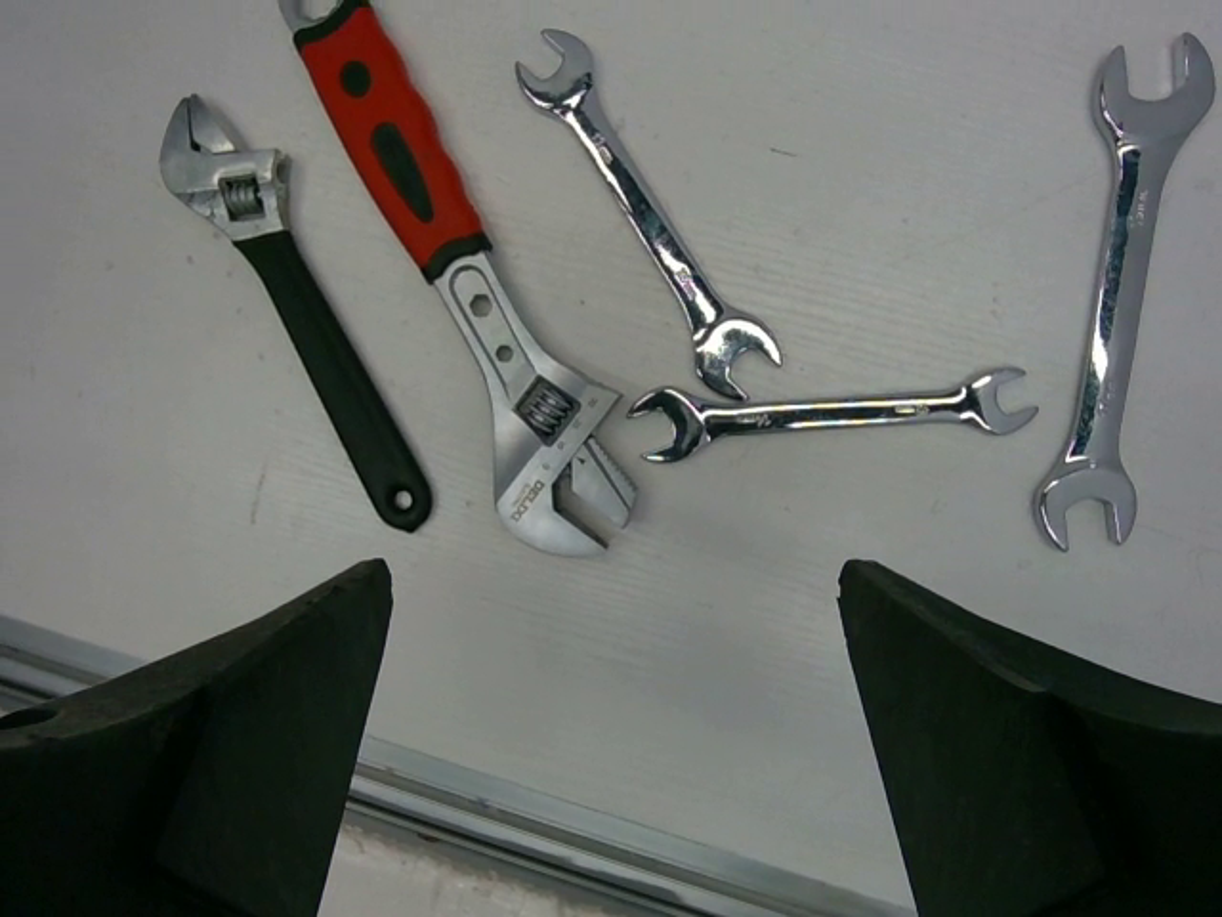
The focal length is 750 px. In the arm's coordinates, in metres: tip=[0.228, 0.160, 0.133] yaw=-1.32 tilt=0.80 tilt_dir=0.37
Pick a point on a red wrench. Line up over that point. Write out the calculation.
Red wrench: pixel (407, 165)
Going straight down, the gripper lands at: (658, 506)
Error right in the image ~ -0.091 m
Error up in the image ~ 0.129 m
Image right, in the arm's axes = (cos(yaw), sin(yaw)) = (cos(-1.32), sin(-1.32)) = (0.248, -0.969)
Image up, in the arm's axes = (-sin(yaw), cos(yaw)) = (0.969, 0.248)
Move = error right * image right + error up * image up = -0.091 * (0.248, -0.969) + 0.129 * (0.969, 0.248) = (0.102, 0.120) m
New position = tip + move = (0.228, 0.160) + (0.102, 0.120) = (0.330, 0.280) m
Length of the move = sqrt(0.102**2 + 0.120**2) = 0.157 m
Lined up to begin with (within 0.02 m)? 0.157 >= 0.02, so no
